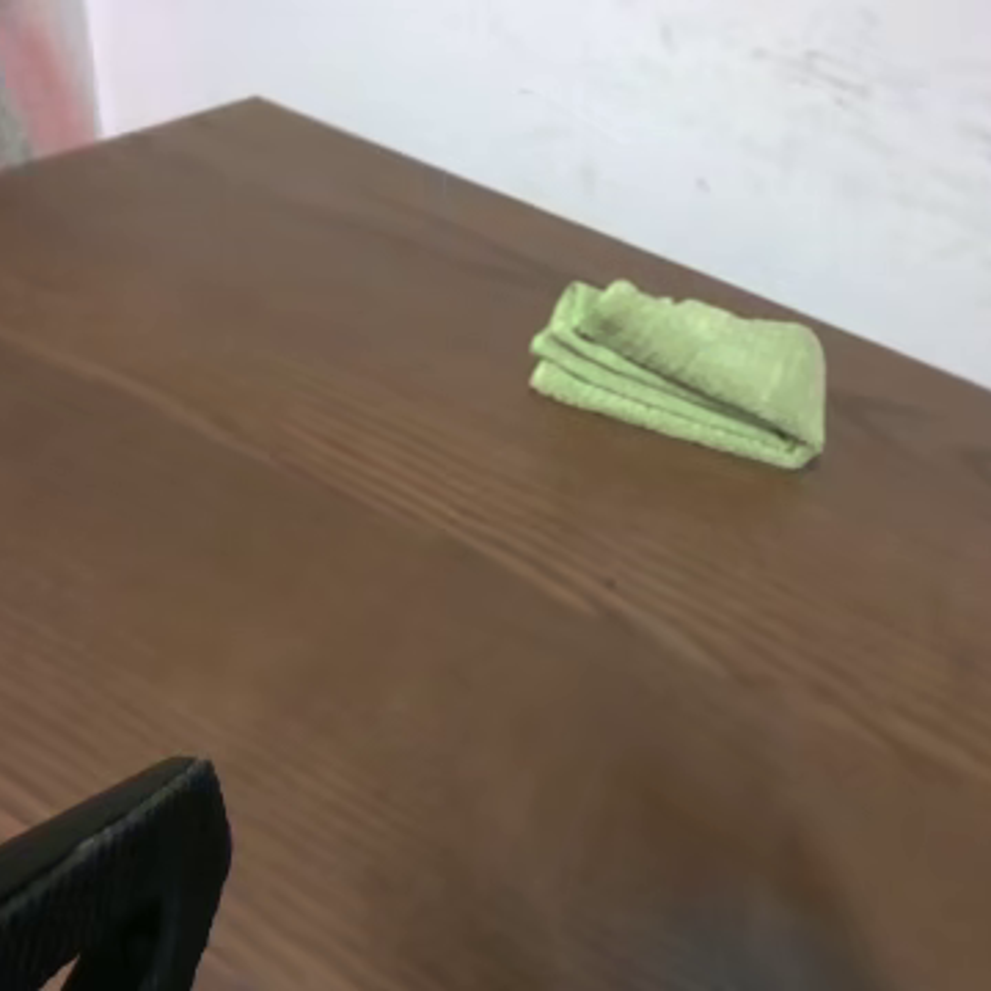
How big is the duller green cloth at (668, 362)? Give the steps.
Actual size: about 15.7 cm
Edges: (547, 329), (821, 404)
Apparent size = sqrt((821 - 547)^2 + (404 - 329)^2) = 284 px
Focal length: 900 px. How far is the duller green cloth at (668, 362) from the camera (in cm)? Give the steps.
Distance = focal length * actual size / apparent size = 900 * 15.7 / 284 = 49.8 cm
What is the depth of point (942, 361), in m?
0.661
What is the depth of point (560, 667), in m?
0.359
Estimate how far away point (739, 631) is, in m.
0.396
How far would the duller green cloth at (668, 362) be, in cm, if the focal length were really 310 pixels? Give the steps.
Distance = focal length * actual size / apparent size = 310 * 15.7 / 284 = 17.1 cm
